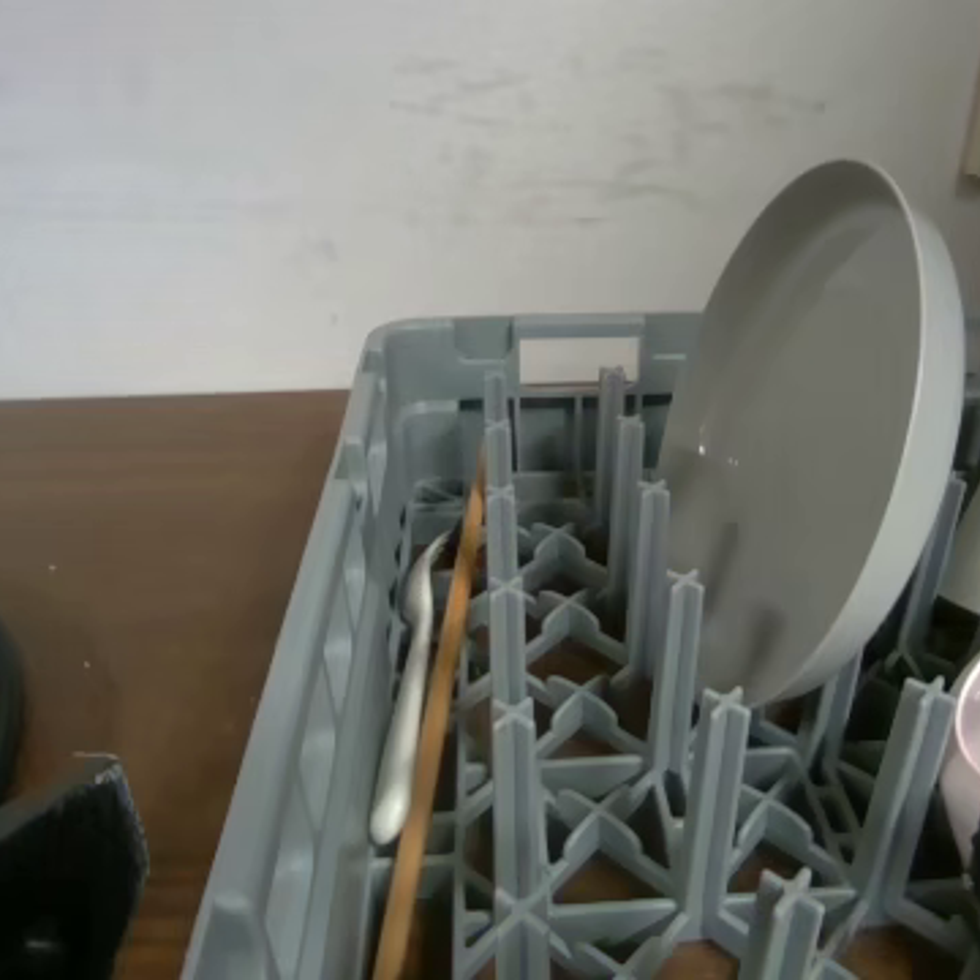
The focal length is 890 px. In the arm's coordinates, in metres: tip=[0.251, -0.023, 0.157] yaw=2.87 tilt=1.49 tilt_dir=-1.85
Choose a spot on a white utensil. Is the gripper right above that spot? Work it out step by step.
White utensil: pixel (406, 711)
Spot straight below the gripper: below the picture
Offset right in the picture ≈ -0.051 m
Offset up in the picture ≈ 0.156 m
Picture right, in the arm's axes = (cos(yaw), sin(yaw)) = (cos(2.87), sin(2.87)) = (-0.963, 0.268)
Picture up, in the arm's axes = (-sin(yaw), cos(yaw)) = (-0.268, -0.963)
Move = offset right × picture right + offset up × picture up = -0.051 × (-0.963, 0.268) + 0.156 × (-0.268, -0.963) = (0.007, -0.164) m
Goal = tip + move = (0.251, -0.023) + (0.007, -0.164) = (0.258, -0.187) m
Distance to move = √(0.007² + (-0.164)²) = 0.164 m
Lined up (within 0.02 m)? 0.164 ≥ 0.02, so no
